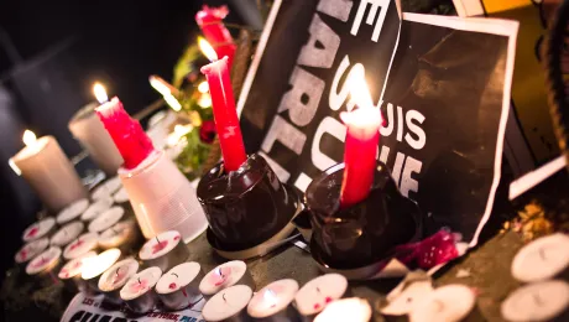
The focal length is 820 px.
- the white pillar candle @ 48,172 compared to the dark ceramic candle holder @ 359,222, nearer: The dark ceramic candle holder
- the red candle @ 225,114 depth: 0.63 m
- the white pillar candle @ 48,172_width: 0.05 m
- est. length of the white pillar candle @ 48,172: 0.09 m
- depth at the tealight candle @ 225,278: 0.62 m
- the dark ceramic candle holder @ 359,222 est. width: 0.08 m
